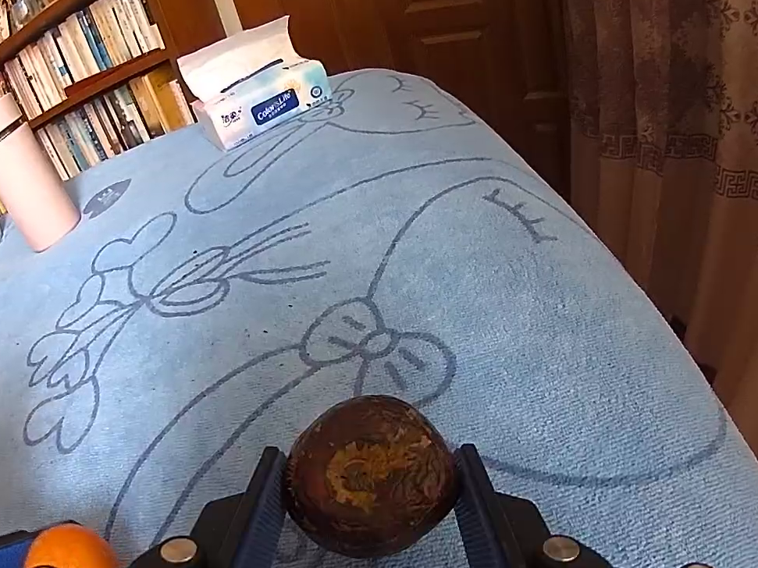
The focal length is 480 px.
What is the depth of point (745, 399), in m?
0.49
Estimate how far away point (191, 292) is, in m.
0.26
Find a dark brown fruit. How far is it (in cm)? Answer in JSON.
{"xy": [371, 477], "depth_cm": 10.3}
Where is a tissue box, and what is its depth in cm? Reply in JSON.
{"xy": [260, 108], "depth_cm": 41.6}
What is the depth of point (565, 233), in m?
0.22
